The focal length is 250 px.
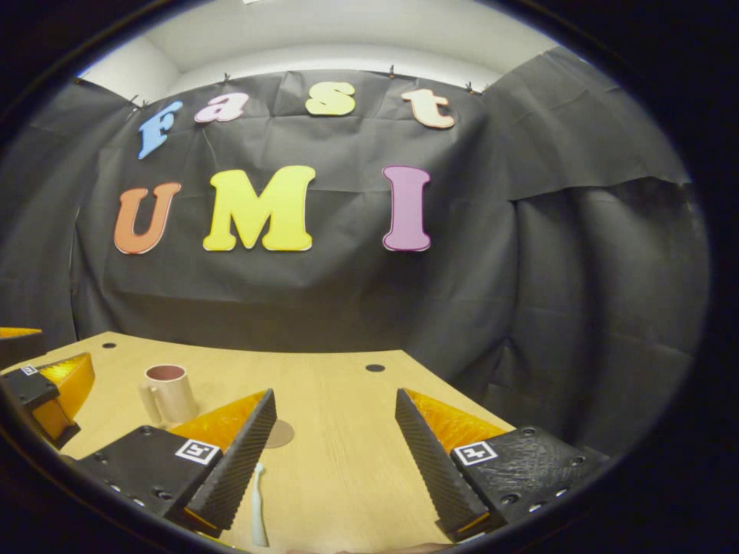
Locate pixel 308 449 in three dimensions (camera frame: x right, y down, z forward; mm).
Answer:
(-80, 286, 267)

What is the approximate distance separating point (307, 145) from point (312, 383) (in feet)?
2.708

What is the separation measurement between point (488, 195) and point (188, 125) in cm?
124.2

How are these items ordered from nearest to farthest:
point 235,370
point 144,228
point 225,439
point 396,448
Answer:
point 225,439, point 396,448, point 235,370, point 144,228

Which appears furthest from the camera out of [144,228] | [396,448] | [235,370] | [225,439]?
[144,228]

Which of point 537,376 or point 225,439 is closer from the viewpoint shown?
point 225,439

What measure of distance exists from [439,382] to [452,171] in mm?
731

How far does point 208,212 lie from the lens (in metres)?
0.649

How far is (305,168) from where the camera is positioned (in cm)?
70.8

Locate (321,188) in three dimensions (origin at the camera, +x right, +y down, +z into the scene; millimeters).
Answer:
(-142, -311, 709)

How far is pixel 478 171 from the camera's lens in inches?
29.23

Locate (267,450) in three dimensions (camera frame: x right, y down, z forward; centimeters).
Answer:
(-13.7, 28.4, 24.7)

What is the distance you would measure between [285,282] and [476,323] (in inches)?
23.74

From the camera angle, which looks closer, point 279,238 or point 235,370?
point 235,370

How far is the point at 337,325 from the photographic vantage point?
0.718 m

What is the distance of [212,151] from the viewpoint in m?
0.660

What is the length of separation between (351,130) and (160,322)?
3.320 ft

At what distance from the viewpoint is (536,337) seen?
606mm

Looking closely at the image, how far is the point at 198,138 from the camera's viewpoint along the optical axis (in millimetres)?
648

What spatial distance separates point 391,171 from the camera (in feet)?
2.298

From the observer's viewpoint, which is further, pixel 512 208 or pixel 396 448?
pixel 512 208

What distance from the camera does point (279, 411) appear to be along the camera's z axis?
0.365 metres

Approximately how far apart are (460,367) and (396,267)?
0.428m
